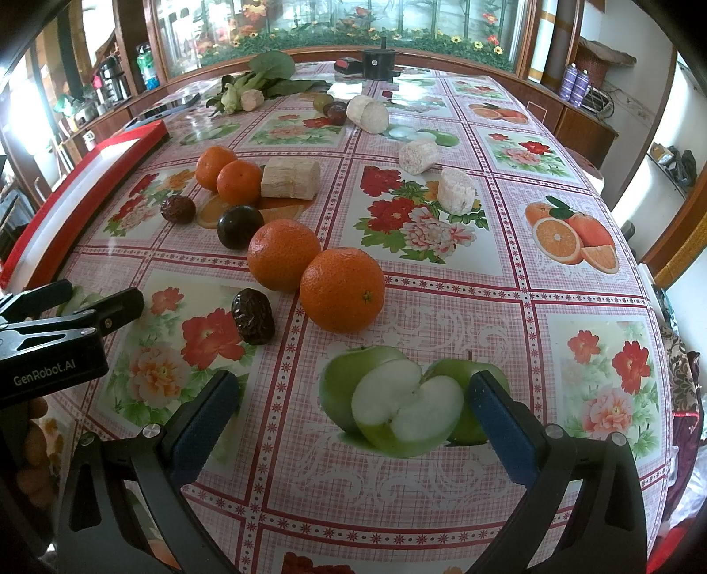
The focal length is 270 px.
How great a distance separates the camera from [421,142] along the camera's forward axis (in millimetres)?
180

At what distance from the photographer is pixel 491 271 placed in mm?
142

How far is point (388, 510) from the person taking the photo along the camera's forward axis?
81 mm

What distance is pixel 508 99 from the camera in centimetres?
31.4

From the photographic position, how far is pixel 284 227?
12.1 centimetres

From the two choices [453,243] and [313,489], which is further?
[453,243]

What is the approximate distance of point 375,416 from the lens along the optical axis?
0.343 feet

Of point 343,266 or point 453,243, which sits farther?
point 453,243

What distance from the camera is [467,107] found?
11.23 inches

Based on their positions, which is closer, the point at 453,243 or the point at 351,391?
the point at 351,391

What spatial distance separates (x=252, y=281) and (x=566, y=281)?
0.19m

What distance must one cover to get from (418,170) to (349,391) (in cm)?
16.4

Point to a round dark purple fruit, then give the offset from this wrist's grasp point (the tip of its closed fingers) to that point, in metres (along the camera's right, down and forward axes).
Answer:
(239, 226), offset (-0.064, -0.075, 0.011)

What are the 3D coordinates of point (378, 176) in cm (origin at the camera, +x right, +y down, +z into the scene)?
(2.0, -8.9, 19.1)

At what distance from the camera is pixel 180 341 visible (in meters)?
0.12

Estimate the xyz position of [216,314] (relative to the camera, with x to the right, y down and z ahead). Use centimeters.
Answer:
(-7.1, 1.0, 13.0)

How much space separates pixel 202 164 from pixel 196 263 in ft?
0.27

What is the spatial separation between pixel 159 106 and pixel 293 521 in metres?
0.69
